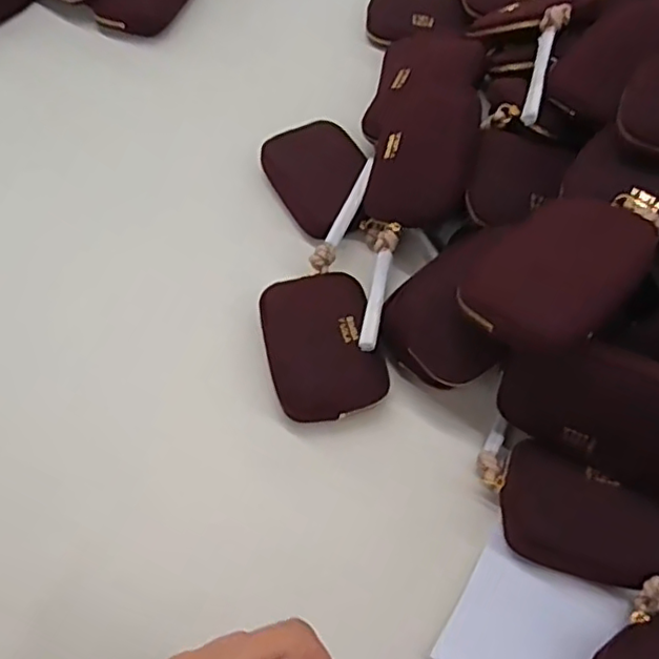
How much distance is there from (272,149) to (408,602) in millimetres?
388

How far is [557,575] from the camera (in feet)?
1.335

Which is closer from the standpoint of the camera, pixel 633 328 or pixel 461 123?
pixel 633 328

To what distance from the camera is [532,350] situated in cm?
39.6

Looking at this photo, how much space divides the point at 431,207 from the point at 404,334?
108mm

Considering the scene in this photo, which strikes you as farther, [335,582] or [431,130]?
[431,130]

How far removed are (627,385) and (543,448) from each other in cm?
7.8

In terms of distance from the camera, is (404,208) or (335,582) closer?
(335,582)

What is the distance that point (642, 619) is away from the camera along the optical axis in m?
0.382

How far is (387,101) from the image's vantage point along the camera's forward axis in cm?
58.3

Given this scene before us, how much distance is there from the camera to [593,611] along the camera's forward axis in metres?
0.396

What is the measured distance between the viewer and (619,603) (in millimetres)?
393

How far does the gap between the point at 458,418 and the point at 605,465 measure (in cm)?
10.1

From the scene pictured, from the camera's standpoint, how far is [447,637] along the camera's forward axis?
399mm

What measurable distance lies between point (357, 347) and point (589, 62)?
0.288 metres

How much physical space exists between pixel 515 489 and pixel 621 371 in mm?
102

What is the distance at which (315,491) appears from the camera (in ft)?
1.558

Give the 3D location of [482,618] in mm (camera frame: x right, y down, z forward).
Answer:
(97, 183, 404)

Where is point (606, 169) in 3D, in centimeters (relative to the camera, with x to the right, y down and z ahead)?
(19.5, -11.2, 45.8)

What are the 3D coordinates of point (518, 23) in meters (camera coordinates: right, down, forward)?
(0.160, -0.259, 0.554)

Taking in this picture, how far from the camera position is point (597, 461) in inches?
16.63
